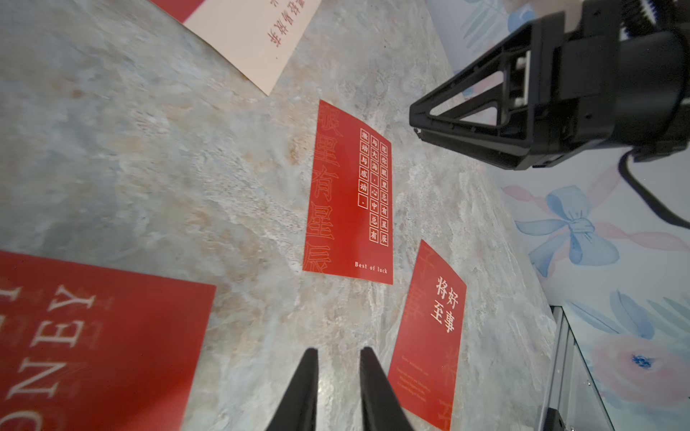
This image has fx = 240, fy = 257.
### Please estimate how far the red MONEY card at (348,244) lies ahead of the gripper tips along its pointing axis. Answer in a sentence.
The forward distance from the fingertips along the gripper's pointing direction to the red MONEY card at (348,244) is 10.5 cm.

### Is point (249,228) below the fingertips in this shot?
Nope.

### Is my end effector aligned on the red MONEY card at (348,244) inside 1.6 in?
Yep.

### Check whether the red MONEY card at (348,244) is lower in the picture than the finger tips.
Nope.

